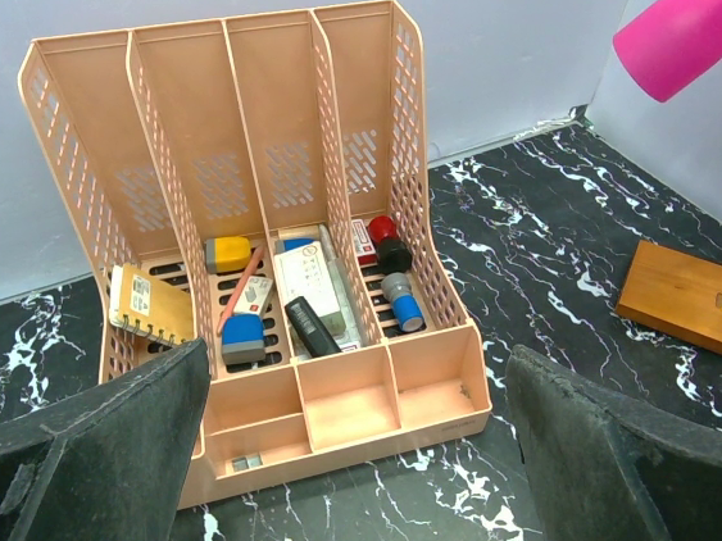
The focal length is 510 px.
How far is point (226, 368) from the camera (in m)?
0.518
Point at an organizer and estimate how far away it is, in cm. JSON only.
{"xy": [258, 127], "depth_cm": 52.9}
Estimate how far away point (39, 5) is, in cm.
45.3
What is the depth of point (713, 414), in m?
0.480
